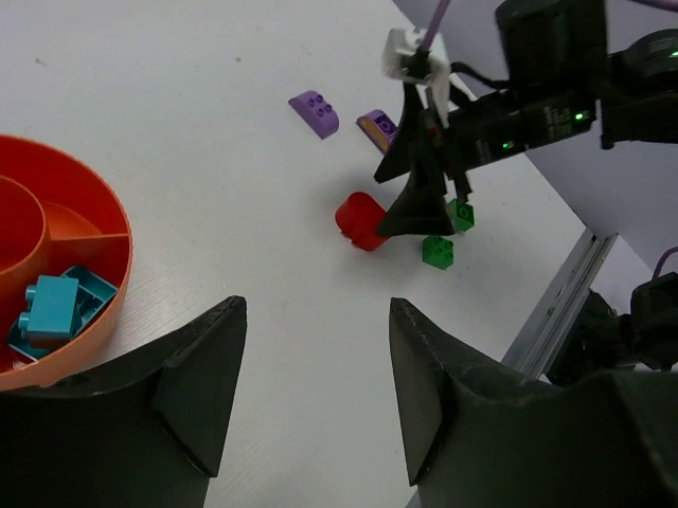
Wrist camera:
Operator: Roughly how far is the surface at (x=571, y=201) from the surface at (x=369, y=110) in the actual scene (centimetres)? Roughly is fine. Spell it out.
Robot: Forty-four centimetres
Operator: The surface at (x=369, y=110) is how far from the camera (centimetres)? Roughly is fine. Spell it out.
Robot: Fifty-eight centimetres
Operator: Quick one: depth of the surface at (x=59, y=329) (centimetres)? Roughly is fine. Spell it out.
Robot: Twenty-two centimetres
